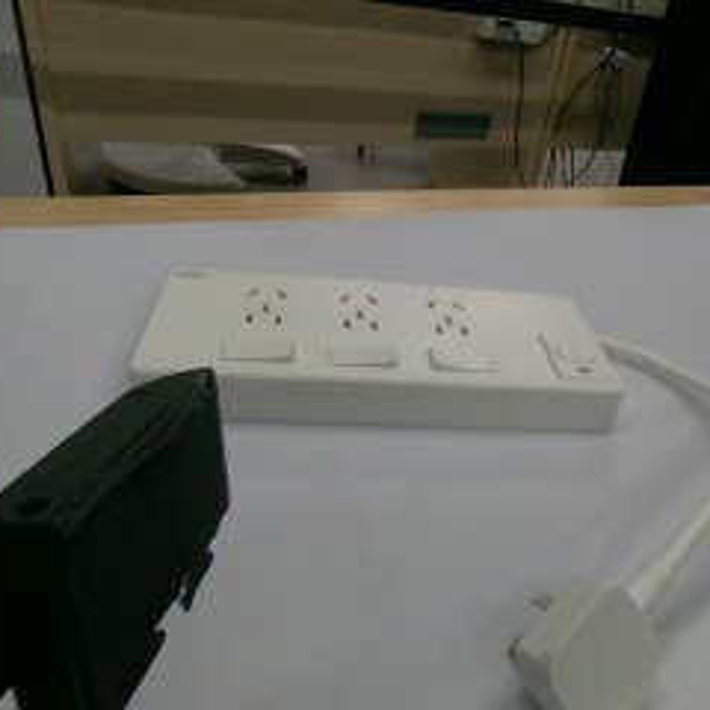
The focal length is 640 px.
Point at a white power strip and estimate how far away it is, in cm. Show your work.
Location: (329, 350)
Endpoints: (142, 338), (614, 372)
Size in the image = sqrt((614 - 142)**2 + (372 - 338)**2) = 473 px
Real size ~ 21.0 cm
Distance from the camera = focal length * real size / size in the image = 640 * 21.0 / 473 = 28.4 cm
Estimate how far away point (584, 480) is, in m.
0.277
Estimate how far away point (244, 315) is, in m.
0.292
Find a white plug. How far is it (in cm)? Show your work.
Location: (587, 655)
Endpoints: (516, 643), (658, 643)
Size in the image = 658 - 516 = 142 px
Real size ~ 4.3 cm
Distance from the camera = focal length * real size / size in the image = 640 * 4.3 / 142 = 19.4 cm
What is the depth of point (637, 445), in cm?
30.3
